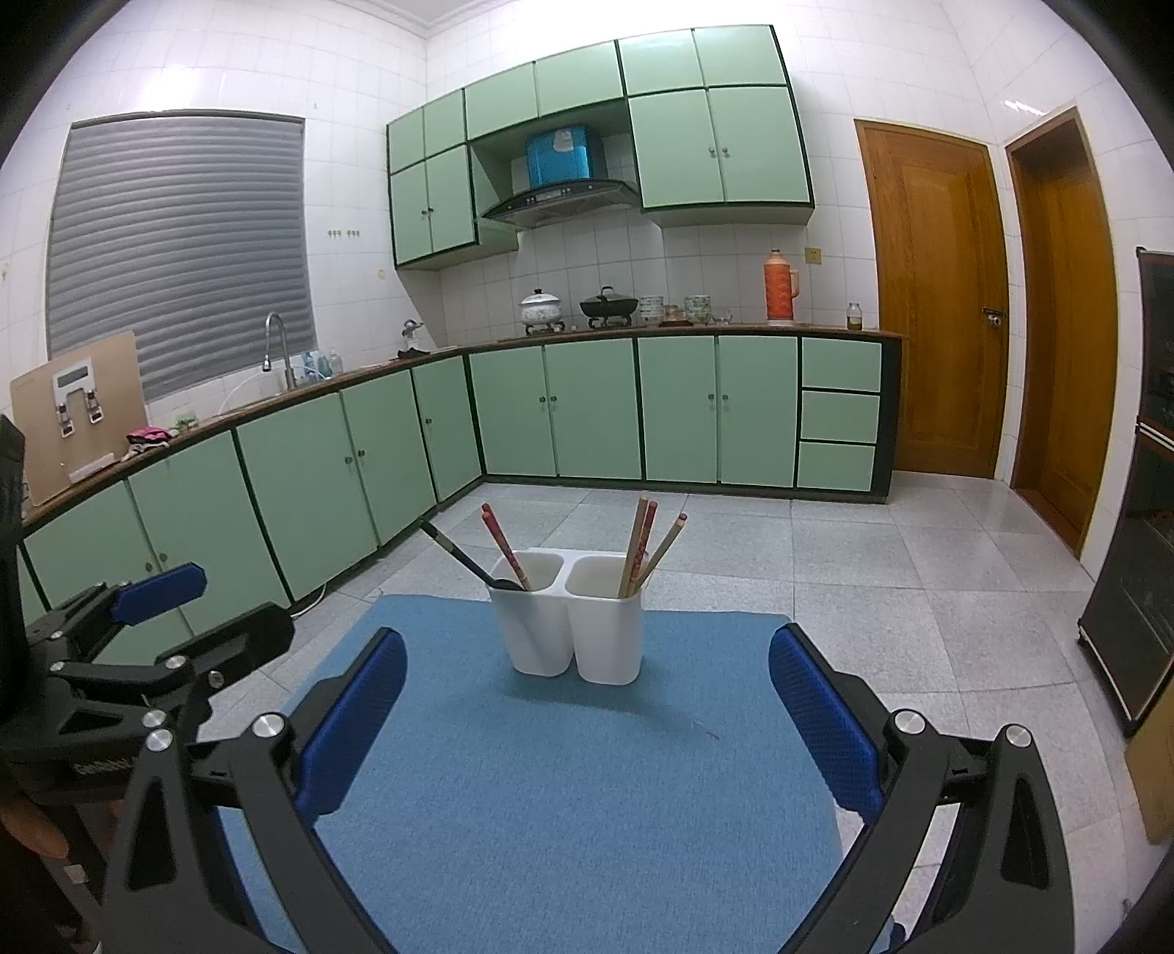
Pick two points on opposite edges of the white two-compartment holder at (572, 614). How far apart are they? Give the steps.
True size ≈ 14.4 cm
Edges: (494, 610), (642, 620)
Apparent size = √((642 - 494)² + (620 - 610)²) = 148 px
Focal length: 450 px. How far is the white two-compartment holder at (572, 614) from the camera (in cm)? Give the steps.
Distance from the camera = focal length × true size / apparent size = 450 × 14.4 / 148 = 43.8 cm
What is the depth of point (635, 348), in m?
1.974
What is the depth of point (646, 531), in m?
0.343
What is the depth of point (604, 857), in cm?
26.5
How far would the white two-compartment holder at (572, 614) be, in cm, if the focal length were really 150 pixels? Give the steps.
Distance from the camera = focal length × true size / apparent size = 150 × 14.4 / 148 = 14.6 cm
